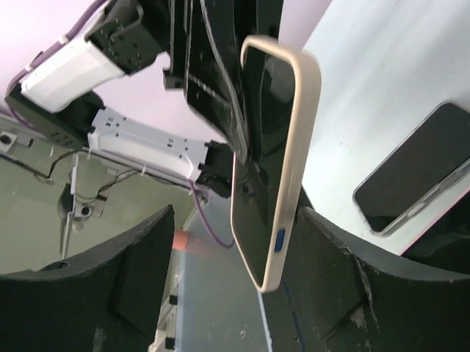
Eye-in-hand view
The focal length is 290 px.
the phone located at (429, 161) side-to-side offset relative to the gripper (m; count right as positive)	0.19
forward gap from the gripper tips along the gripper's axis to the phone located at (429, 161) (m)	0.11
